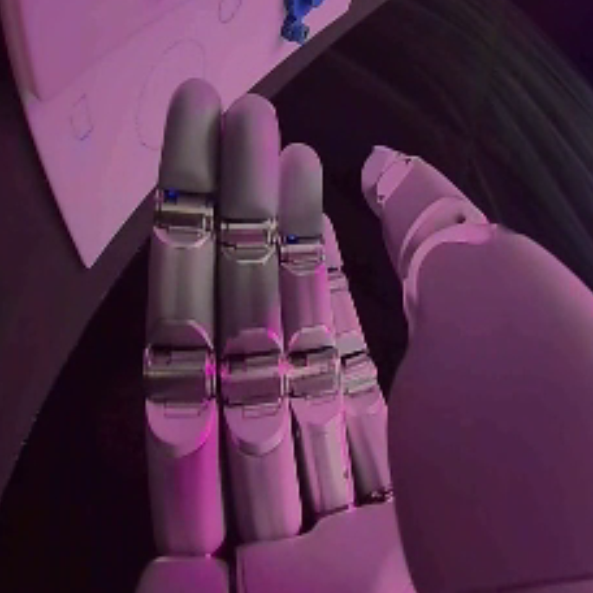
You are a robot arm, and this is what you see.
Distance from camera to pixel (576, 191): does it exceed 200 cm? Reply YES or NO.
NO
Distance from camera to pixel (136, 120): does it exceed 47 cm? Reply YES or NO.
NO
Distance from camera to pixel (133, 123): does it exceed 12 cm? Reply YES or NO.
YES
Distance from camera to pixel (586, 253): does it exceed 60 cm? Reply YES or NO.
YES
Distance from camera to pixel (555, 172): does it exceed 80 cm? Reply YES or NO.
YES
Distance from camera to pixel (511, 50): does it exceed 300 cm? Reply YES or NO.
NO
